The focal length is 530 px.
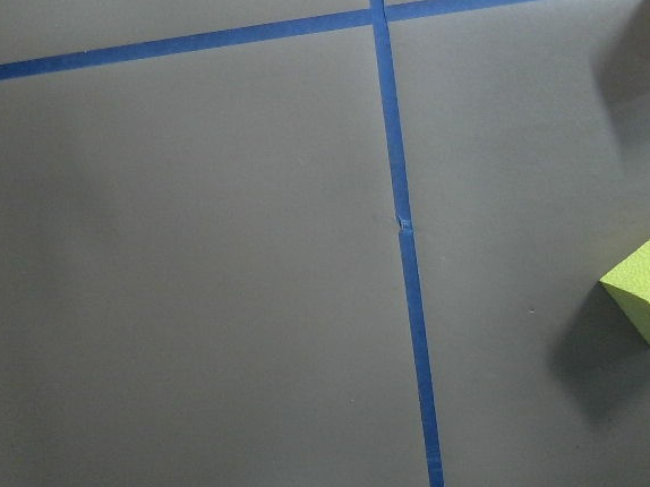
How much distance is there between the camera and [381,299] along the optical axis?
1.149 ft

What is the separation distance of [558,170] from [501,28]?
0.318 ft

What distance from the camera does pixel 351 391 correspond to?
35.9 cm

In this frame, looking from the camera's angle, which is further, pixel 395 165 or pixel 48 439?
pixel 48 439

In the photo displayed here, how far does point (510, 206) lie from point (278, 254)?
0.508 ft

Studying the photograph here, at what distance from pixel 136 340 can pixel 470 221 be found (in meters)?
0.237

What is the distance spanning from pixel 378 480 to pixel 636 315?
20.2cm

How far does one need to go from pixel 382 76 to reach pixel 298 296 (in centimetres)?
15.2

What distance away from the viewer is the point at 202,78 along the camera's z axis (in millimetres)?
337

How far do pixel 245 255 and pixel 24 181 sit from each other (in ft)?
0.500

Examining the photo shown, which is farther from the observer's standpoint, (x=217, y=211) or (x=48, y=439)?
(x=48, y=439)

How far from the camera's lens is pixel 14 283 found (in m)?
0.358

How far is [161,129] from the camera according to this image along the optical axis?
1.121 ft

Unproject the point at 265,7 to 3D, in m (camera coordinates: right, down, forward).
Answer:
(-0.037, -0.148, 0.330)

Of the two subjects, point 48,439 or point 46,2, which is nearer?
point 46,2

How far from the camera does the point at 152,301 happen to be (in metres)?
0.356

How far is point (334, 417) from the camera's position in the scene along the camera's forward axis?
362 millimetres

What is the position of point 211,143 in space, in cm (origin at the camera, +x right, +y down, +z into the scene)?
(-7.3, -6.5, 34.2)

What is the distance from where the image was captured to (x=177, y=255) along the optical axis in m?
0.351

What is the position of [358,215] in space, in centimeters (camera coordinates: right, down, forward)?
(2.2, -1.8, 34.4)

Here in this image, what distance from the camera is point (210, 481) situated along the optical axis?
14.59 inches
